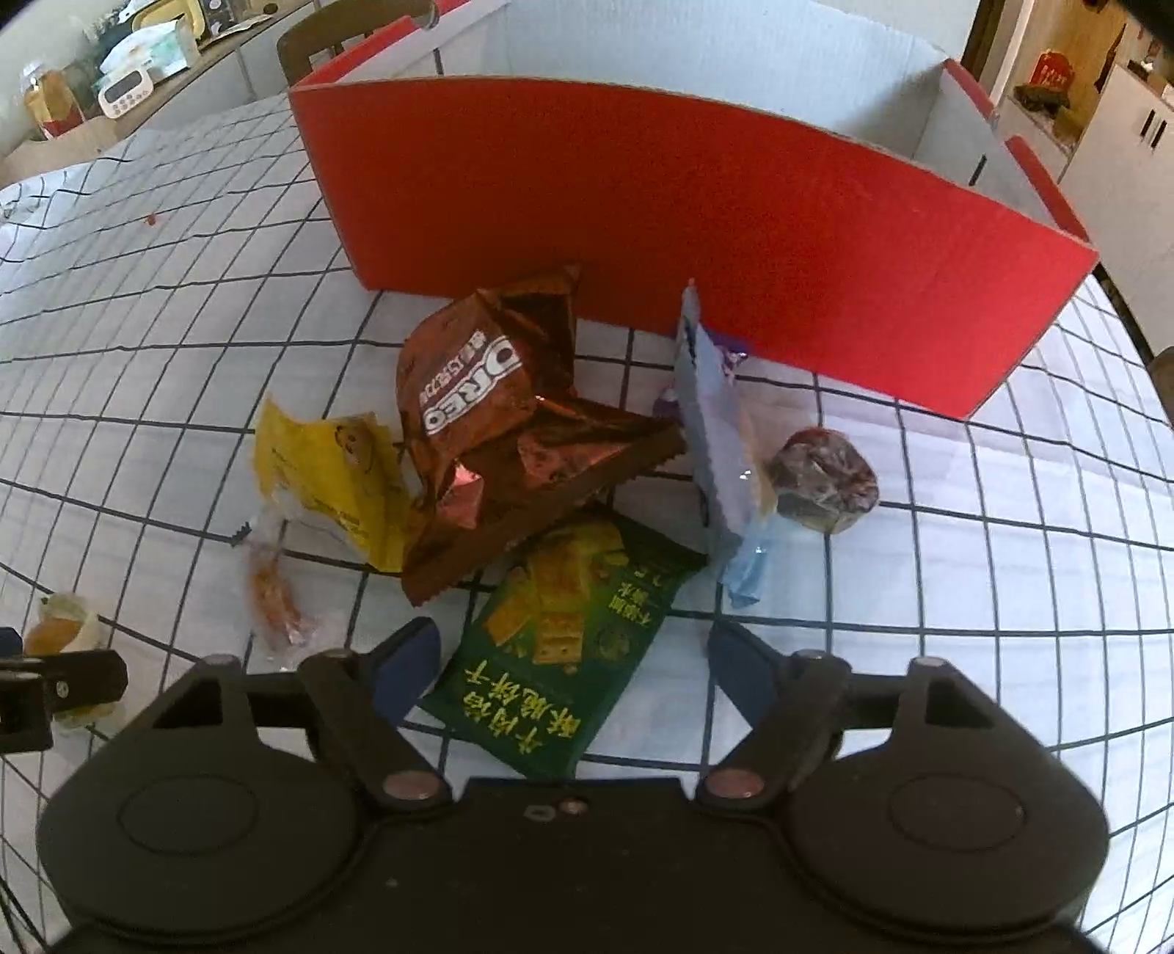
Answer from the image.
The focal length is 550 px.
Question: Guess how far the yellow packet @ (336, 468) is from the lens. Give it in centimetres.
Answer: 15.0 centimetres from the camera.

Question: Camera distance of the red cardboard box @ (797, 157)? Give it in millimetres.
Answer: 117 millimetres.

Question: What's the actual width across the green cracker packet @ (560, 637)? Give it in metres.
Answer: Somewhere near 0.046 metres.

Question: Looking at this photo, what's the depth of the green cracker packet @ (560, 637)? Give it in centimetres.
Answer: About 14.9 centimetres.

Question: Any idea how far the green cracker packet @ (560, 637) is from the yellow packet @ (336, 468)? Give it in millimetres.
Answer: approx 82 millimetres

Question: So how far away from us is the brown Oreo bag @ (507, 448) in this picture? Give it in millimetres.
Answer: 141 millimetres.

